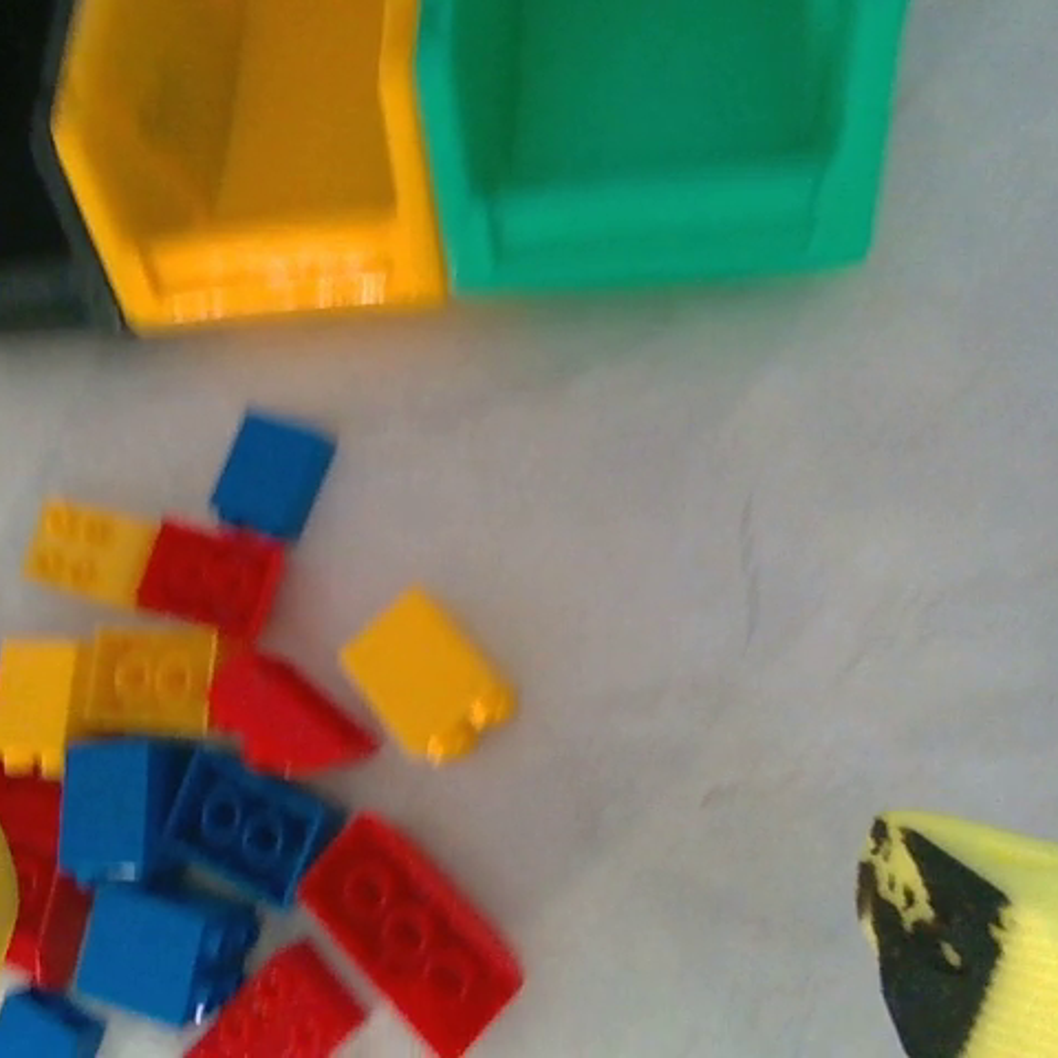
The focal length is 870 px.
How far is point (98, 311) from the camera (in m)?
0.317
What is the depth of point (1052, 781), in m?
0.220
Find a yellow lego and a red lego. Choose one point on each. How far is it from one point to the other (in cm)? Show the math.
Yellow lego: at (426, 682), depth ≈ 24.6 cm
Red lego: at (441, 964), depth ≈ 23.7 cm
Offset in the image plane ≈ 7.7 cm
Depth offset = 24.6 − 23.7 = 0.9 cm
Straight-line distance = √(offset in the image plane² + depth offset²) = √(7.7² + 0.9²) = 7.8 cm
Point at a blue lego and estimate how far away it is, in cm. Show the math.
Position in the image: (281, 457)
Opposite edges: (251, 529), (294, 422)
Apparent size = √((294 − 251)² + (529 − 422)²) = 115 px
Actual size ≈ 3.9 cm
Depth = focal length × actual size ÷ apparent size = 870 × 3.9 ÷ 115 = 29.5 cm
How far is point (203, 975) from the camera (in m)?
0.252
